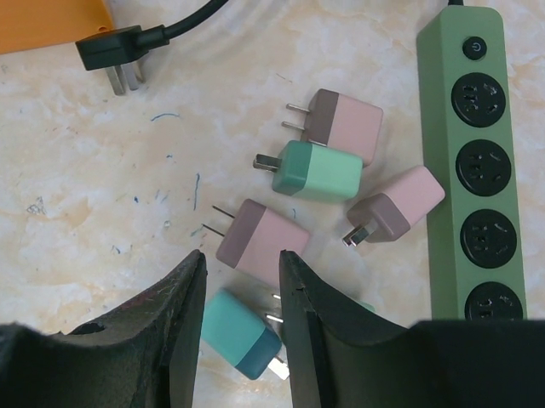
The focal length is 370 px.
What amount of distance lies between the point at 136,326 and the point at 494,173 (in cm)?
24.0

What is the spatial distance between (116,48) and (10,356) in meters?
0.218

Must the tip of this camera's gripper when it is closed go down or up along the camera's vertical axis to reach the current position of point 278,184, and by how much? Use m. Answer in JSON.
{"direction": "up", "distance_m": 0.034}

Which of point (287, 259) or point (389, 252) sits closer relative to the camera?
point (287, 259)

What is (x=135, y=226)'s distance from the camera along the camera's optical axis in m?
0.232

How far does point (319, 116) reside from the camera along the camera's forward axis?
0.231 m

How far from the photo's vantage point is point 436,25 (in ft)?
0.828

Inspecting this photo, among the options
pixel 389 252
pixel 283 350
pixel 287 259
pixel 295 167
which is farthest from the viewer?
pixel 389 252

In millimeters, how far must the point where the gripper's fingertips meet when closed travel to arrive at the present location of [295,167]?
78

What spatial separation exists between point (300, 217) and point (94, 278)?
0.137 meters

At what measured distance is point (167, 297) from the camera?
0.090 metres

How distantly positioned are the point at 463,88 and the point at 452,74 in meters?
0.012

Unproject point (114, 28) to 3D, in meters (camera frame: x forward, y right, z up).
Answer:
(0.243, -0.107, 0.119)

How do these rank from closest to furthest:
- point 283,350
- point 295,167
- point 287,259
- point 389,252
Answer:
point 287,259, point 295,167, point 283,350, point 389,252

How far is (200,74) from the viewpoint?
0.250m

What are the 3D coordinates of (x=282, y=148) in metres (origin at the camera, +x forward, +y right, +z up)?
(0.252, 0.006, 0.038)

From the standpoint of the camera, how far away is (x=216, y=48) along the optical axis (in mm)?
254

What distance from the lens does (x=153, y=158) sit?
0.782ft

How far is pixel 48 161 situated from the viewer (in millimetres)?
228

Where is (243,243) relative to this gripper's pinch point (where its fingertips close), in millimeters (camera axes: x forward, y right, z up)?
(65, -6, -1)

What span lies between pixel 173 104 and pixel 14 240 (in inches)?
5.20

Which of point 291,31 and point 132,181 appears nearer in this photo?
point 132,181

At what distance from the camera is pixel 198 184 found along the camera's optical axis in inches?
9.47

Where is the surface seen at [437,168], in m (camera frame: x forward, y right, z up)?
(0.249, 0.109, 0.023)

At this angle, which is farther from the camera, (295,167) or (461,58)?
(461,58)

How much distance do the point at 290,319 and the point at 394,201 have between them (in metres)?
0.128

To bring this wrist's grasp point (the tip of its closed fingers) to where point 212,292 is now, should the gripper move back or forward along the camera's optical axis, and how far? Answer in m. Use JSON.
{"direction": "forward", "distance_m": 0.085}
